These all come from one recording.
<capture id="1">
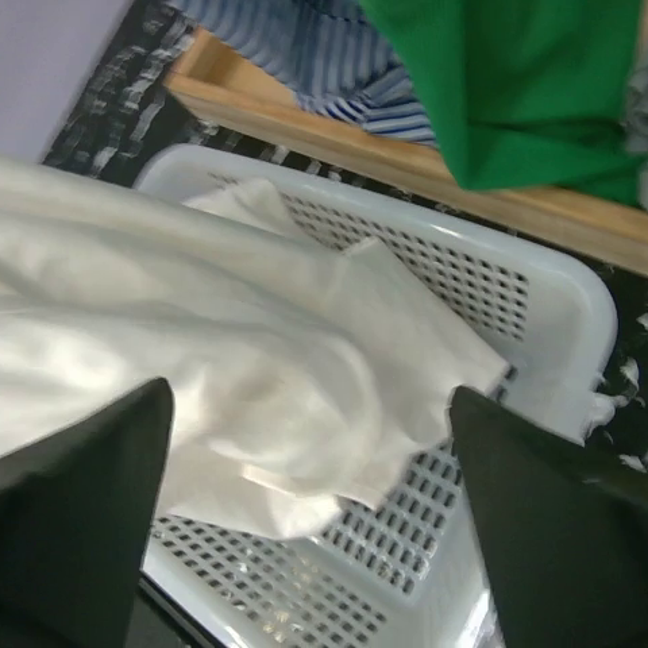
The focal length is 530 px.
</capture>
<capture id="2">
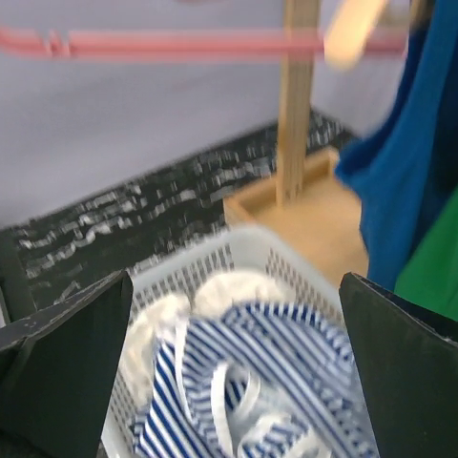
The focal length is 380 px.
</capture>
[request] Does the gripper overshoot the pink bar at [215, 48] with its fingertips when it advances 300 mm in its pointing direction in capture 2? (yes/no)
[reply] Yes
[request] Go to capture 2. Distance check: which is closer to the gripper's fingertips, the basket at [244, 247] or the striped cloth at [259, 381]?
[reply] striped cloth
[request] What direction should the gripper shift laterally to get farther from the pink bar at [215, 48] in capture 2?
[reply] right
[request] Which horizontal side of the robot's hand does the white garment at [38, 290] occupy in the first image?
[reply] left
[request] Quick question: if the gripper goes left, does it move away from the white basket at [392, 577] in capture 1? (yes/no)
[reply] Yes
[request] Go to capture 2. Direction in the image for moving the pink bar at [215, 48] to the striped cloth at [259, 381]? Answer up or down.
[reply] down
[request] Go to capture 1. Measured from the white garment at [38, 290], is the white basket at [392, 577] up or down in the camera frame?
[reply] down
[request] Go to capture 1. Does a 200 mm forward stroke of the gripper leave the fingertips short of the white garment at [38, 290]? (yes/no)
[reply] No
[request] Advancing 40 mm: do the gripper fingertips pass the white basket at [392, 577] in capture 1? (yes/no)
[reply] Yes
